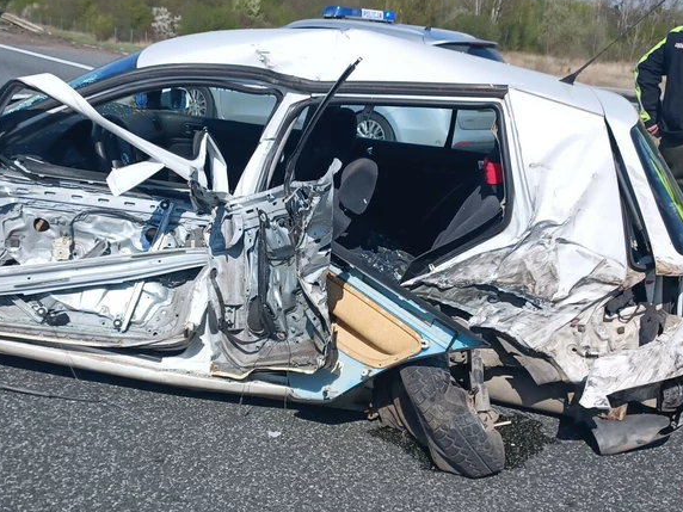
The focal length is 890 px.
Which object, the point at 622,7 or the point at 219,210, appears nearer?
the point at 219,210

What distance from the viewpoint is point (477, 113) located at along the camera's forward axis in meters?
4.28

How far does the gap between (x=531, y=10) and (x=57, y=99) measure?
3038cm

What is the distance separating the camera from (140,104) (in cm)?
432

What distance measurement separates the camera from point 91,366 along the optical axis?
12.1 ft

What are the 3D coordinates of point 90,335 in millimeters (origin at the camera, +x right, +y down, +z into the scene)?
(-1023, 326, 3588)

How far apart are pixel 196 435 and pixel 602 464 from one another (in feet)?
5.51

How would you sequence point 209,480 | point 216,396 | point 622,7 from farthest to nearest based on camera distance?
1. point 622,7
2. point 216,396
3. point 209,480

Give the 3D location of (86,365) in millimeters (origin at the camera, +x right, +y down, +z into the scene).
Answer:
(-1064, 459, 3678)

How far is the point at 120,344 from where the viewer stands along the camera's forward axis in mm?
3551

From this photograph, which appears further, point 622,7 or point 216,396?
point 622,7

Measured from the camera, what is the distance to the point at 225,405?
383cm

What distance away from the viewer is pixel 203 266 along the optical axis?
3.43m

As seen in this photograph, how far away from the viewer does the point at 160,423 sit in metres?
3.64

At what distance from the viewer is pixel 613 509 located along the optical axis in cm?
336

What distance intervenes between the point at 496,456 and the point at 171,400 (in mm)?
1406

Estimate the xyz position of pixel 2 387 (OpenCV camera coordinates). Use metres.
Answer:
(-1.47, 0.57, 3.82)

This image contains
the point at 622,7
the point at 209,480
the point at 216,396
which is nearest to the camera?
the point at 209,480

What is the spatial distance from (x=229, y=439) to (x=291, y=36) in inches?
66.2

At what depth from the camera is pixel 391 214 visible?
4704mm

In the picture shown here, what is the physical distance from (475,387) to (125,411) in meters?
1.46

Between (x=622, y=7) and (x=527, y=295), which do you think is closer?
(x=527, y=295)

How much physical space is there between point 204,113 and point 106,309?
5.57 feet
